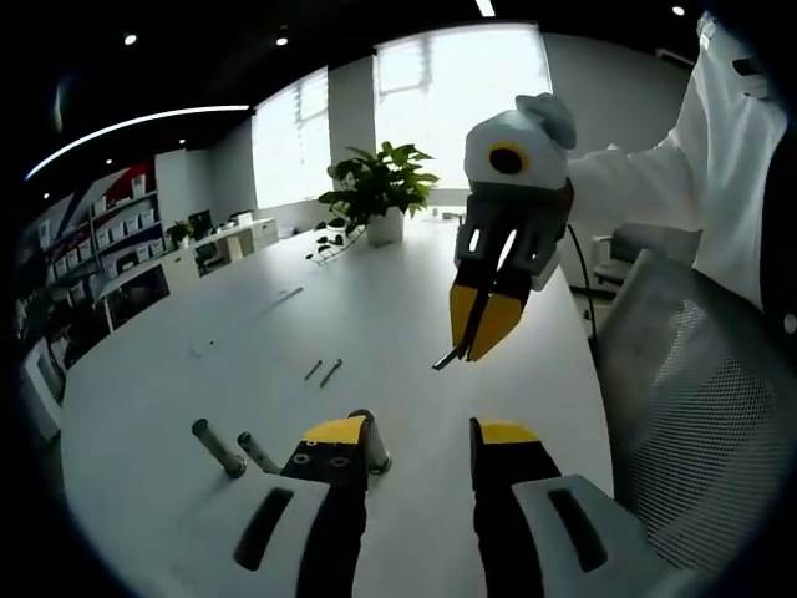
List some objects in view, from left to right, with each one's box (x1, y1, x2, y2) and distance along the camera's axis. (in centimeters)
- metal cylinder: [192, 419, 247, 478]; 16.5 cm
- gray office chair: [194, 243, 224, 275]; 309.2 cm
- metal cylinder: [237, 431, 281, 475]; 14.3 cm
- white cabinet: [239, 219, 279, 255]; 272.8 cm
- green potted plant: [316, 142, 438, 259]; 79.7 cm

